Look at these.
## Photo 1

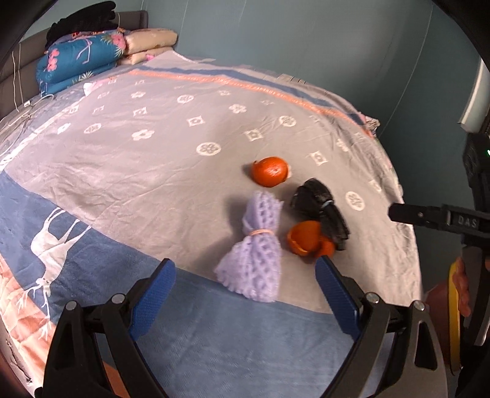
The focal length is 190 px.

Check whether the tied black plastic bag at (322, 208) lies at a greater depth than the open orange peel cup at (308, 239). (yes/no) Yes.
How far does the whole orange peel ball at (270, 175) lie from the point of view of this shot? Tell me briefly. Maybe 282 mm.
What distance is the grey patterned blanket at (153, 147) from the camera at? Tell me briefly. Depth: 304 mm.
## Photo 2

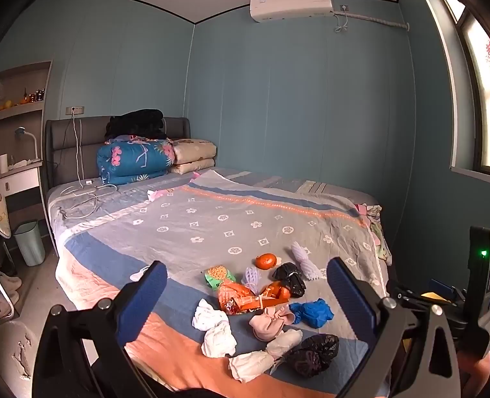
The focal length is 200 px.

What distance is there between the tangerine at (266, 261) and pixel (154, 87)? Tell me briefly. 2439 mm
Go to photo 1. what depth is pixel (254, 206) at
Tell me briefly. Close to 208 mm.
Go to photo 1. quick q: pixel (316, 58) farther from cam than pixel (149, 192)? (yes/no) Yes.
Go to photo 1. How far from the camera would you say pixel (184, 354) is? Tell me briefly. 124 mm.
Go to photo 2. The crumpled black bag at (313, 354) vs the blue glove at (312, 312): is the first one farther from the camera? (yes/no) No.
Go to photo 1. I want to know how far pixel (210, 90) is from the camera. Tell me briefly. Depth: 498 mm.
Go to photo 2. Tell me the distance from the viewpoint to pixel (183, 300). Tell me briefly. Around 400 mm.
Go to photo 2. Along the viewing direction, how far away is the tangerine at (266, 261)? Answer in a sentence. It's about 545 mm away.
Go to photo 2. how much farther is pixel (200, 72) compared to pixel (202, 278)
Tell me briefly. About 1728 mm further away.
